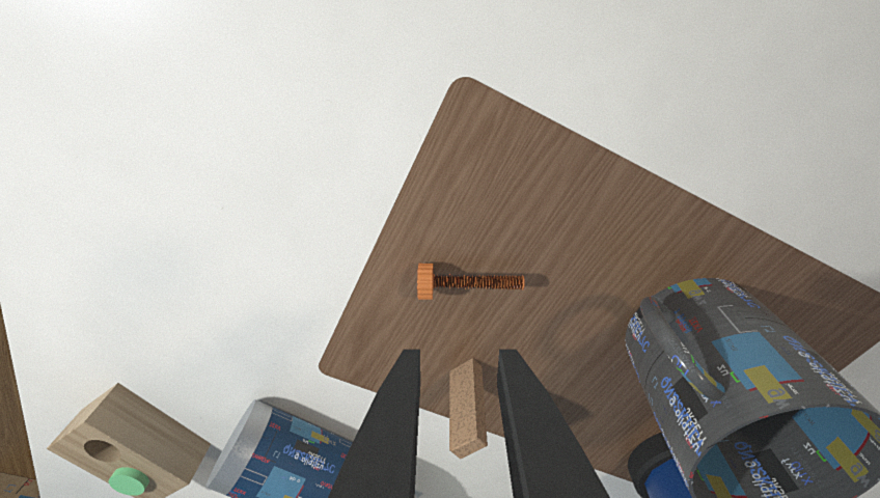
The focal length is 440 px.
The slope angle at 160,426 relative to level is 90°.
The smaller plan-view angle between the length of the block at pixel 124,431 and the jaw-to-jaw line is 53°.
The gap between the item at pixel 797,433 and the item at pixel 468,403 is 11 centimeters.
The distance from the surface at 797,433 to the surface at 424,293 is 25 centimeters.
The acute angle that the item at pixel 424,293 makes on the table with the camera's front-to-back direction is 87°.
